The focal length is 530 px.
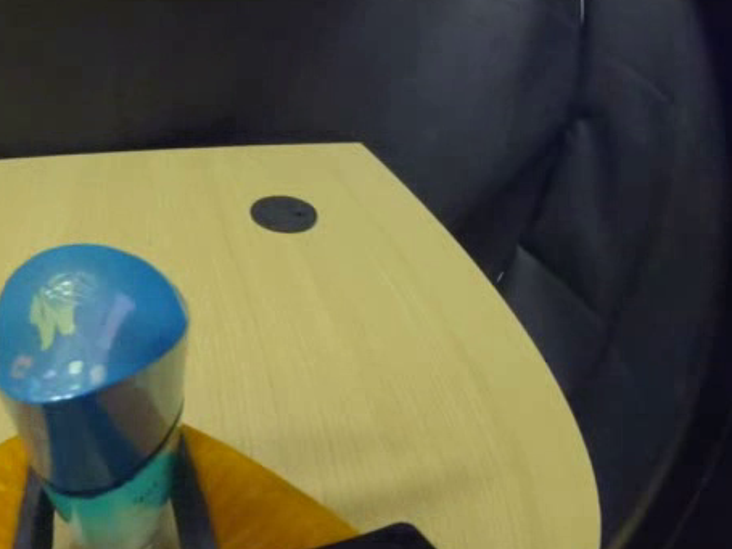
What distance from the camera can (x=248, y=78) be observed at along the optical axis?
21.49 inches

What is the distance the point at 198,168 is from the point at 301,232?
6.03 inches

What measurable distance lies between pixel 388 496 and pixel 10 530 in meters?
0.200

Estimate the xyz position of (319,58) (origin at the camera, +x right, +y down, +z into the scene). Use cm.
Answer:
(-3.4, -27.2, 56.1)

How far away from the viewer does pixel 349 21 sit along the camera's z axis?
0.547 m

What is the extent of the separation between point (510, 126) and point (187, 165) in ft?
1.555

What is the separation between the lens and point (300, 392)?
29.4 cm

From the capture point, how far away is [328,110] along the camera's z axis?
0.607 meters

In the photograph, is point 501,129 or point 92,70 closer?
point 92,70

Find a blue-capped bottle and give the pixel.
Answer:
[92, 388]

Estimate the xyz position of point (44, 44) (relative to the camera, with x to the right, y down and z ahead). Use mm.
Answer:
(-314, -285, 432)

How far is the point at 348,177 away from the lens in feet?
1.700

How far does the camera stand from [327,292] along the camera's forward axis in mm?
369

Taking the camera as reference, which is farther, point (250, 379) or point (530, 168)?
point (530, 168)

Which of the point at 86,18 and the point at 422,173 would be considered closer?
the point at 86,18

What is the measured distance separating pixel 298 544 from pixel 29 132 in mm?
590

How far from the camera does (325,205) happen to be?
1.529ft

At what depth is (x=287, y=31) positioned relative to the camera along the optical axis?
527 millimetres
